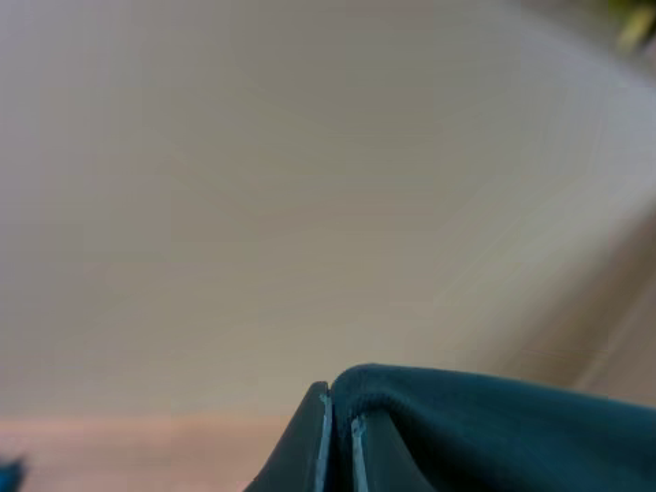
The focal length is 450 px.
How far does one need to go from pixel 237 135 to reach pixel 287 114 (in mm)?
70

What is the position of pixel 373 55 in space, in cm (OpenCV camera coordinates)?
(5.8, -24.2, 56.0)

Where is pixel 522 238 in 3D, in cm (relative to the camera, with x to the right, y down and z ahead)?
(35.1, -1.4, 78.3)

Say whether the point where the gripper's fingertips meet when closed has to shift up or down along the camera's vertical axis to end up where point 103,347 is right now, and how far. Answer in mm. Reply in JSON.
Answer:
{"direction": "down", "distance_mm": 113}

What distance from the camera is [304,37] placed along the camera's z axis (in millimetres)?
527

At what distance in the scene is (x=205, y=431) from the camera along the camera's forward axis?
0.741 meters

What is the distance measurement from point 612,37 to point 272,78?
521 mm

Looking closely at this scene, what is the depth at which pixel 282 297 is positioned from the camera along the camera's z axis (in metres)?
0.697

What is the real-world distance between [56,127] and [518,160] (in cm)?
64.4

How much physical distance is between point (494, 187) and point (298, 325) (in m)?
0.391

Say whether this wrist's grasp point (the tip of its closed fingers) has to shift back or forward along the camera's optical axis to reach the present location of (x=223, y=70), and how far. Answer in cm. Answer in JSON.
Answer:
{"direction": "forward", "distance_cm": 42.9}

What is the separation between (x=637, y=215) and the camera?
2.762ft

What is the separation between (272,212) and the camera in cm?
62.8

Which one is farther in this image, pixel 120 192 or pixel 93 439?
pixel 93 439

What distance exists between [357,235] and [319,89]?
22.5cm

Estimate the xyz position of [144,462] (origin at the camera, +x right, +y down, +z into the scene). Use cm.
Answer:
(-27.0, 31.8, 65.8)

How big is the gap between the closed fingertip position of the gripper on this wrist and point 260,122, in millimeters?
515

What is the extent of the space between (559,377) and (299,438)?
1.131 meters

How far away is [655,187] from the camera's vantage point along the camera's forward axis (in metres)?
0.823

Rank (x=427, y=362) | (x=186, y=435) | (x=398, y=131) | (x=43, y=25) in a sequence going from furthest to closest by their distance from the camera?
(x=427, y=362) → (x=186, y=435) → (x=398, y=131) → (x=43, y=25)

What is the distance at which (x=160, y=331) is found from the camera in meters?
0.665

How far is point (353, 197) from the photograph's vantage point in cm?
65.0

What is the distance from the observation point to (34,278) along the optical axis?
1.900 feet

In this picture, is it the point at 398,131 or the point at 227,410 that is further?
the point at 227,410

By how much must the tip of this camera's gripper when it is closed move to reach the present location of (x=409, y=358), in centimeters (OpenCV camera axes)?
(15.2, 18.1, 74.4)

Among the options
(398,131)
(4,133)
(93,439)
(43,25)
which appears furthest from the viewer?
(93,439)

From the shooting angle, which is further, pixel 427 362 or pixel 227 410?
pixel 427 362
